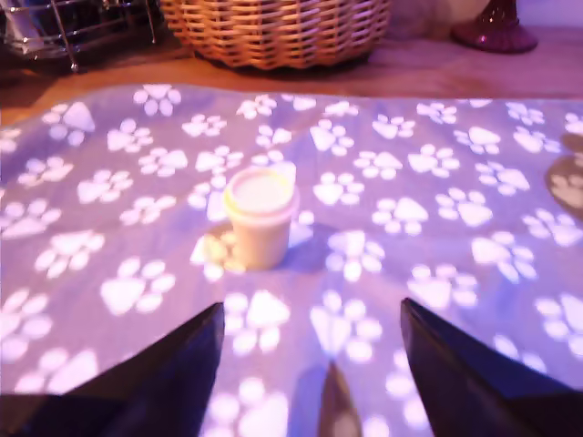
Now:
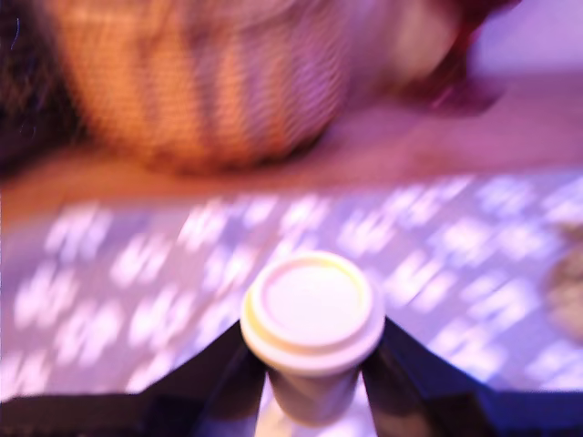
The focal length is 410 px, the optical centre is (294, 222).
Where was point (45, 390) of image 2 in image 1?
[129, 189]
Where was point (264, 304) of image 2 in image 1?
moved
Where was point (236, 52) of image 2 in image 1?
out of view
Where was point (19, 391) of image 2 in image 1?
[108, 188]
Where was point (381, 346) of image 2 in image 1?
on the gripper
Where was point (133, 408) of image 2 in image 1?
on the gripper
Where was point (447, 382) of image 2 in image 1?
on the gripper
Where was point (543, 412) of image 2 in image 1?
on the gripper
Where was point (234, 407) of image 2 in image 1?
on the gripper
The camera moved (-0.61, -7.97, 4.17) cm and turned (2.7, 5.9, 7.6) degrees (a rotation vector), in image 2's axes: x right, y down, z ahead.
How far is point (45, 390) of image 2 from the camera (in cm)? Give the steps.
In image 1: (129, 189)
Lens distortion: small
Without the rotation = (129, 189) rotated by (-2.7, -5.9, -7.6) degrees = (76, 233)
Disparity in y = 233 − 390 = -157 px
Pixels from centre = 233 − 222 = 11 px
Depth = (focal length × move down − pixels from centre × move ahead) / disparity = (410 × (-7.97) − 11 × 4.17) / (-157) = (-3267.7 − 45.87) / (-157) = -3313.57 / (-157) = 21.1 cm
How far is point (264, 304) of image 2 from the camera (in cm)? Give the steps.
In image 1: it moved, so can't triangulate
Depth ≈ 10.0 cm
